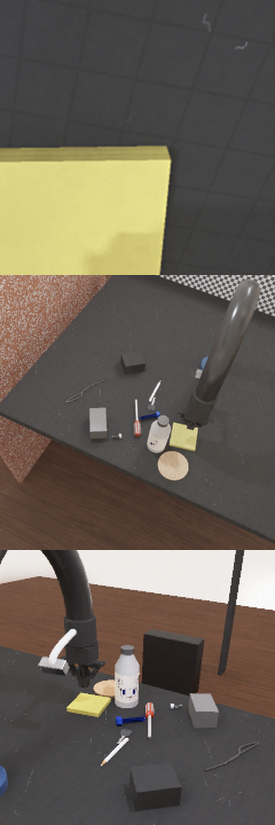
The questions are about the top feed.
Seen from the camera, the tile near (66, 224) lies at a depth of 6.6 in.
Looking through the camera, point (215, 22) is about 5.8 in away.
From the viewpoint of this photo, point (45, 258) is 6.9 in away.
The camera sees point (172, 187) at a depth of 7.0 in.
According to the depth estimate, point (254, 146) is 6.7 in from the camera.
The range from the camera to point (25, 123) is 6.2 in.
